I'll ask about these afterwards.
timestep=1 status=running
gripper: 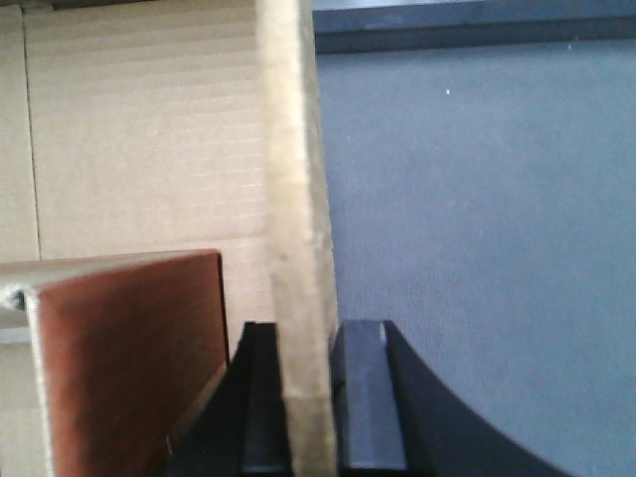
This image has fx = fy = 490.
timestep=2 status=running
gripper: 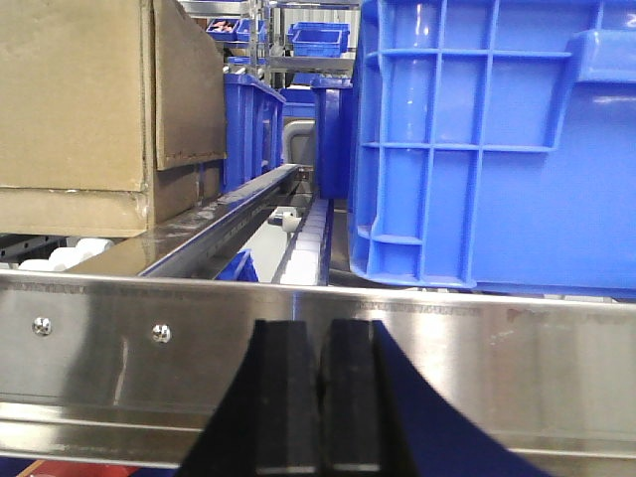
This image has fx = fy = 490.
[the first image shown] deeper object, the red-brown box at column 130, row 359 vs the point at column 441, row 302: the point at column 441, row 302
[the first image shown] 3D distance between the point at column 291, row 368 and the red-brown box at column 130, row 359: 71 mm
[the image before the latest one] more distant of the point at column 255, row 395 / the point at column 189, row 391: the point at column 189, row 391
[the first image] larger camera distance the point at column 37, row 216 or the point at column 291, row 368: the point at column 37, row 216
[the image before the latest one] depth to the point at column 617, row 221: 548 mm
